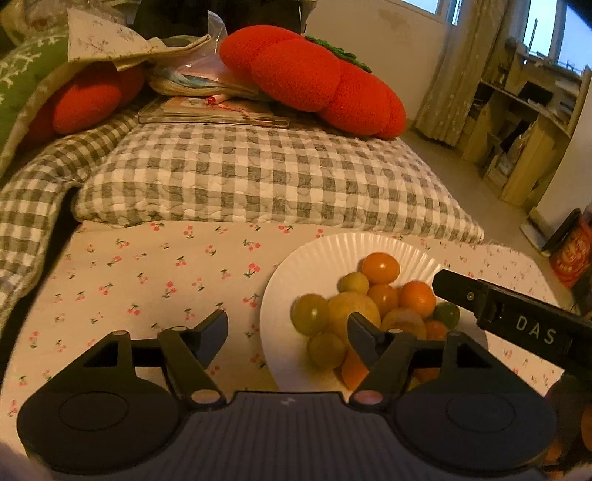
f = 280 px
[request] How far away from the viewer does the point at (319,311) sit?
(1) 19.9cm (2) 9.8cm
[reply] (1) 19.9cm
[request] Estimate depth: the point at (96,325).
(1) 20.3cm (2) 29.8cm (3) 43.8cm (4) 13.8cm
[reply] (1) 20.3cm
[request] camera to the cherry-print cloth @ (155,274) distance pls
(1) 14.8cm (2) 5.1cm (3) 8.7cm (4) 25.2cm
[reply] (4) 25.2cm
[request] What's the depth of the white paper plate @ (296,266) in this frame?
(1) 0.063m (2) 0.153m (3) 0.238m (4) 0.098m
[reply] (3) 0.238m
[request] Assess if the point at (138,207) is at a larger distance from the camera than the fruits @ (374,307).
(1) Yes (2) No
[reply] (1) Yes
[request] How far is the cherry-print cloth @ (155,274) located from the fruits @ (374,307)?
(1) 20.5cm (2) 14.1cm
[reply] (1) 20.5cm
